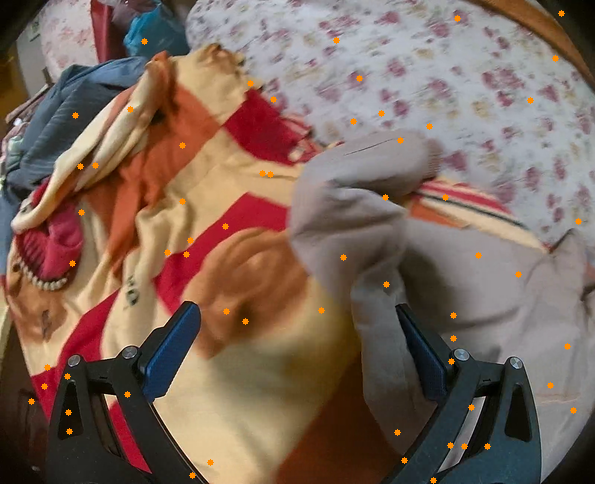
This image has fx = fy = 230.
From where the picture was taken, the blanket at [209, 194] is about 249 millimetres away.
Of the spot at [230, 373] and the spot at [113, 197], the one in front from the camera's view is the spot at [230, 373].
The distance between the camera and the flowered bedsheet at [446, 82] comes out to 183 millimetres.
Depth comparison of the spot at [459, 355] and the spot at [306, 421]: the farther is the spot at [306, 421].
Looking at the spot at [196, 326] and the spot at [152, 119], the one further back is the spot at [152, 119].
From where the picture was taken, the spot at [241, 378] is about 113 millimetres away.
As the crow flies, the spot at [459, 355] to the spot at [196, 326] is 117 millimetres.
